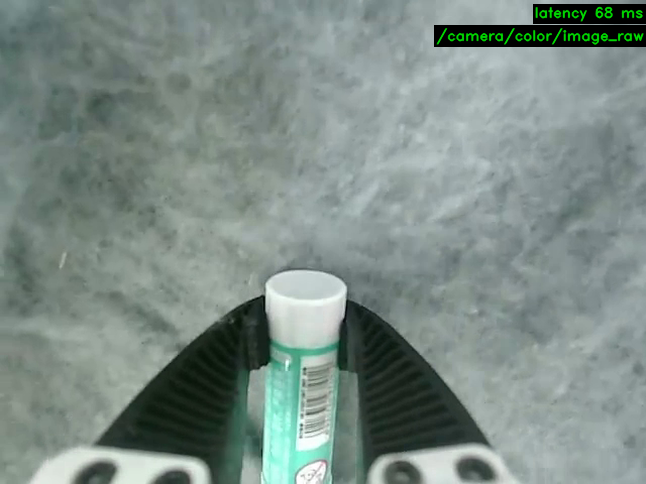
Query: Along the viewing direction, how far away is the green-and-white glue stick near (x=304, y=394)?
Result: It's 11.7 cm away.
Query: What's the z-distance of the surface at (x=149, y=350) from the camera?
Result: 12.8 cm or so.
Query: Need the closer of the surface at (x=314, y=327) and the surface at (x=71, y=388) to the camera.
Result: The surface at (x=314, y=327) is the nearer one.
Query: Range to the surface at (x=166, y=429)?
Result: Its depth is about 8.5 cm.
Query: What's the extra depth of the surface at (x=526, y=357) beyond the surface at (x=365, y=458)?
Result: The surface at (x=526, y=357) is 4.4 cm farther back.
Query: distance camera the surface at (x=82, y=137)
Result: Around 10.6 cm.
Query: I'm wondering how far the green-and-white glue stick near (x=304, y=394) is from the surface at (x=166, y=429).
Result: Looks like 4.0 cm.
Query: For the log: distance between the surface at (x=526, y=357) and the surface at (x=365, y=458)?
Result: Roughly 6.6 cm.
